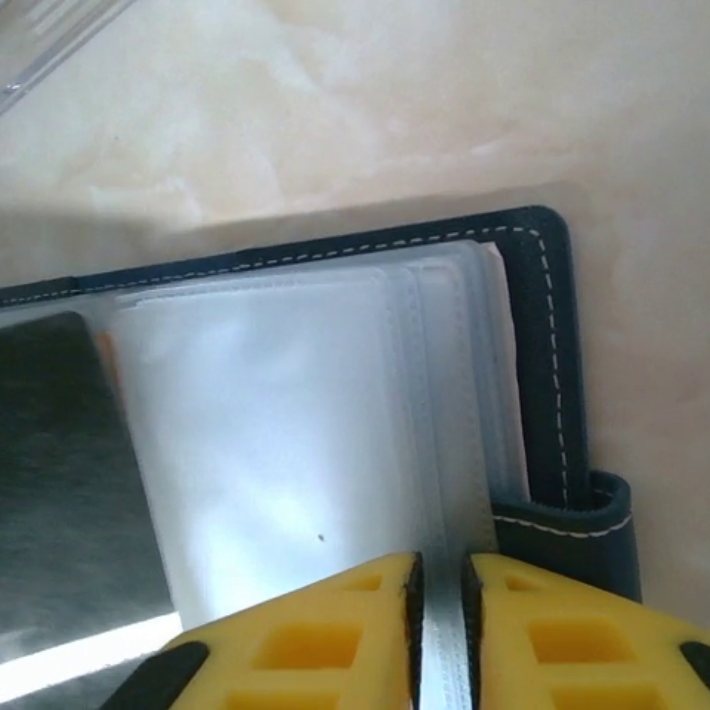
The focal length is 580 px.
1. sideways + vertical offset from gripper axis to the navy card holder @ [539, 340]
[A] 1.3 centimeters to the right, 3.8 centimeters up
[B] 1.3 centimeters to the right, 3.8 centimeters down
A
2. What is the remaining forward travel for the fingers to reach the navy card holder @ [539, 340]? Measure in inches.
0.3 inches
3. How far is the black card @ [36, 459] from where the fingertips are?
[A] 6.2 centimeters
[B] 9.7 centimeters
B
